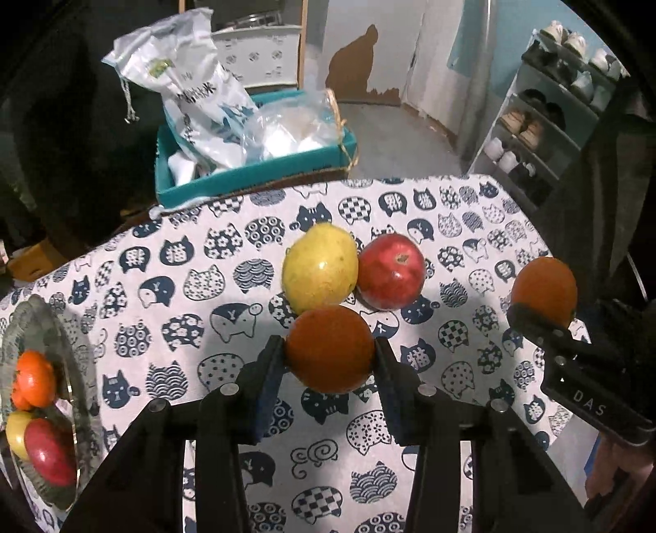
Question: From this vantage point, how far off is the teal box near (254, 172)? Reply in plain English.
Answer: The teal box near (254, 172) lies at roughly 35.8 centimetres from the camera.

Question: Seen from the camera, which is farther off, the red apple near (392, 271) or pixel (425, 406)? Reply in plain English.
Answer: Between the red apple near (392, 271) and pixel (425, 406), the object deeper in the scene is the red apple near (392, 271).

Question: i need the depth for the small round orange tangerine near (329, 347)
Reply in plain English.
Answer: The distance between the lens and the small round orange tangerine near (329, 347) is 10.3 centimetres.

Question: In this image, is the yellow-green pear-like fruit near (319, 269) over 32 centimetres away from the camera? (Y/N)
Answer: N

